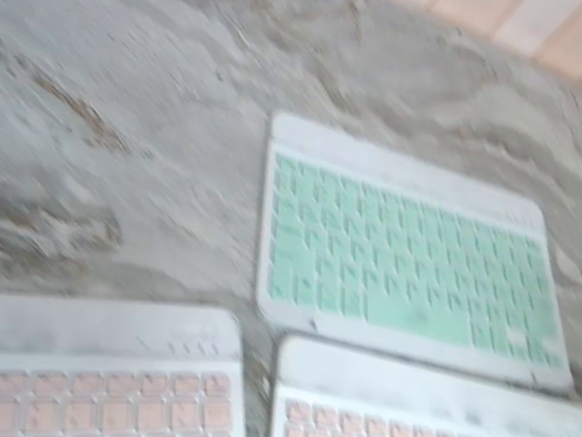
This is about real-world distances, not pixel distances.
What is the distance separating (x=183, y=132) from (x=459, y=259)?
211mm

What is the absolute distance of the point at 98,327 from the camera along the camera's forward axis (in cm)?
25.3

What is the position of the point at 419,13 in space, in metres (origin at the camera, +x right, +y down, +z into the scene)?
(0.117, -0.176, 0.500)

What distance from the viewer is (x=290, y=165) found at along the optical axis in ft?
1.148

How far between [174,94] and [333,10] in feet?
0.586

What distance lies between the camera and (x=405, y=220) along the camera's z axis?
14.61 inches

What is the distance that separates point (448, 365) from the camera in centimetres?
33.4

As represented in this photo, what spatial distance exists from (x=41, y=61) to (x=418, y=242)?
0.268 m

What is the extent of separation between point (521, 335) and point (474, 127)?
0.173m

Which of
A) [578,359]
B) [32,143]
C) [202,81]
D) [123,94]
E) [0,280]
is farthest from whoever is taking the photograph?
[578,359]

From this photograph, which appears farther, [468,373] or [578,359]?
[578,359]

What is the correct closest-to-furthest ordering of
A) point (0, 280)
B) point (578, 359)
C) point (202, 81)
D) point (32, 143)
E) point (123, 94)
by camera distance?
1. point (0, 280)
2. point (32, 143)
3. point (123, 94)
4. point (202, 81)
5. point (578, 359)

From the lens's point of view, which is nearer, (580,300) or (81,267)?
(81,267)

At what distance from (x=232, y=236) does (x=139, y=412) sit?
0.364 ft

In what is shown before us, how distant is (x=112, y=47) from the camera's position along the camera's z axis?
335 mm

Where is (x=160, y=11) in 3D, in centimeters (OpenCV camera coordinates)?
(-9.3, -13.5, 36.7)

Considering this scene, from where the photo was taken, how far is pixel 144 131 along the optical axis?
0.318 metres

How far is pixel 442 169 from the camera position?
0.411m

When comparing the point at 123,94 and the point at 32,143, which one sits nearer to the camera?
the point at 32,143

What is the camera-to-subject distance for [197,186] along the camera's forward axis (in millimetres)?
317

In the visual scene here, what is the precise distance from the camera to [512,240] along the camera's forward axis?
0.412 m

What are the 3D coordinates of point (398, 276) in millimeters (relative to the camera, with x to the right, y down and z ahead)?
(70, 37, 347)

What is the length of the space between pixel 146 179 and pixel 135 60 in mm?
85
